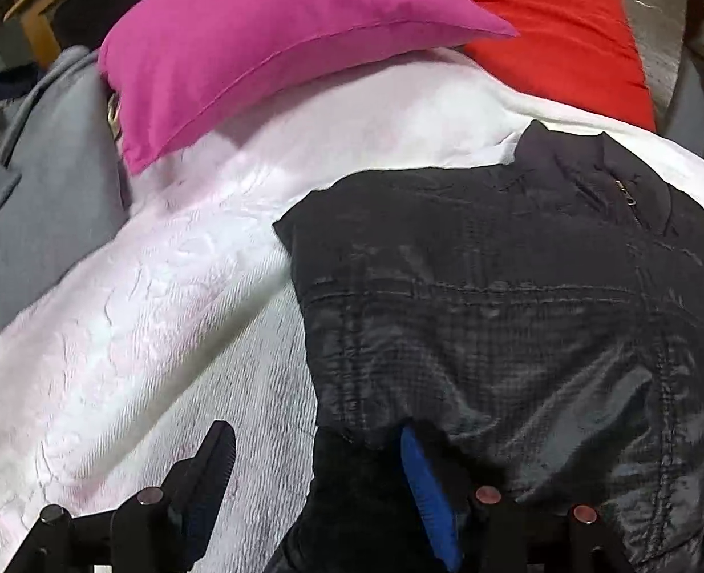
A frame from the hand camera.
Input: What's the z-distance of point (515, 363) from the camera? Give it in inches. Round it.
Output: 4
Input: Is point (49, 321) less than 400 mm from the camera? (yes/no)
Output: yes
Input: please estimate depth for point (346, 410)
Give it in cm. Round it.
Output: 12
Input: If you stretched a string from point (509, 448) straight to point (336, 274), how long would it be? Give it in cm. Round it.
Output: 10
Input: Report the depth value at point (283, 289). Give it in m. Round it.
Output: 0.21
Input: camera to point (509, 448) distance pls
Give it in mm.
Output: 97
